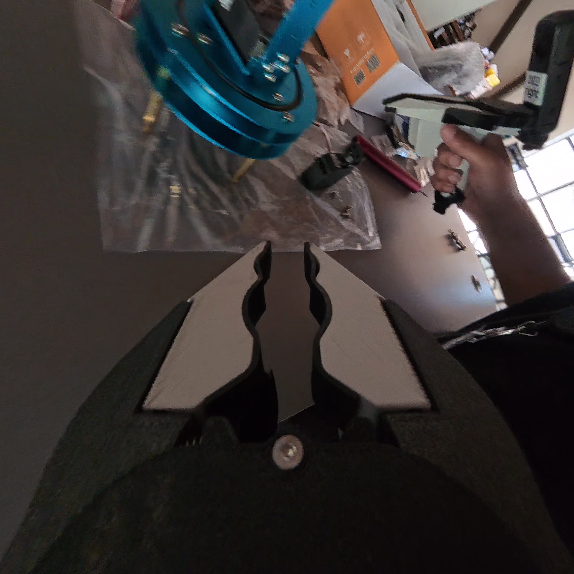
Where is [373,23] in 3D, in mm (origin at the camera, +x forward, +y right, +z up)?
(359, 120, 365)

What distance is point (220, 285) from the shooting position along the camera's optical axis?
0.102 meters

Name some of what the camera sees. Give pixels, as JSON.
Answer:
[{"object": "clear plastic bag", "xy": [211, 209]}]

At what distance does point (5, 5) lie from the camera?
0.159 m

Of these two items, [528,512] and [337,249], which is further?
[337,249]

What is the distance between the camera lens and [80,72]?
177mm

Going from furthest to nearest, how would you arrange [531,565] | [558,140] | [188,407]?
[558,140], [188,407], [531,565]

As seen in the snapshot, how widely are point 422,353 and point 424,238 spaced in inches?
16.88

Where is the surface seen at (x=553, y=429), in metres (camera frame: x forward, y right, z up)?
(0.184, 0.175, -0.092)

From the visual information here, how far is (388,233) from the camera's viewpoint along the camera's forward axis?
37.4cm

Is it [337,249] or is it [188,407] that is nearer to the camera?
[188,407]

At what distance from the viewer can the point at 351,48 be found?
0.388m

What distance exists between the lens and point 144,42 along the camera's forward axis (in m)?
0.145

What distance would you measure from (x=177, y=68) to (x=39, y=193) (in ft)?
0.322

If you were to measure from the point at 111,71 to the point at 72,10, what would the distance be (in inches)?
2.01

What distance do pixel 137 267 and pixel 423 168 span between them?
564 mm

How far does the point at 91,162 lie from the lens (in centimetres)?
16.6

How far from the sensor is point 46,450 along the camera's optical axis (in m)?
0.126
